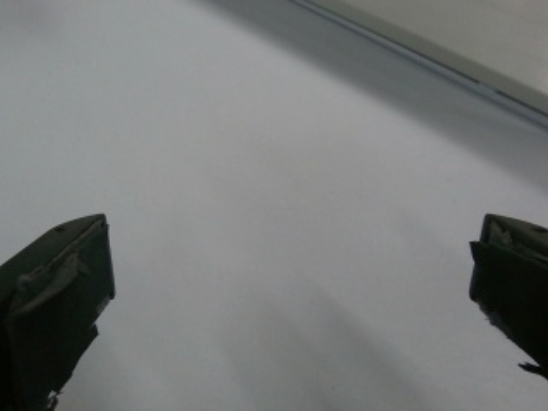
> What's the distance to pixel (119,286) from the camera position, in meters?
The camera is 0.143 m from pixel (119,286).
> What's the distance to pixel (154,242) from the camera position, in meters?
The camera is 0.154 m from pixel (154,242).
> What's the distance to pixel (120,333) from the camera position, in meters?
The camera is 0.132 m from pixel (120,333).
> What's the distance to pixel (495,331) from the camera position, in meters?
The camera is 0.140 m from pixel (495,331).
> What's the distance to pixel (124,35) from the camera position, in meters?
The camera is 0.236 m from pixel (124,35).
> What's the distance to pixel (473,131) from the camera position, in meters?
The camera is 0.198 m from pixel (473,131).
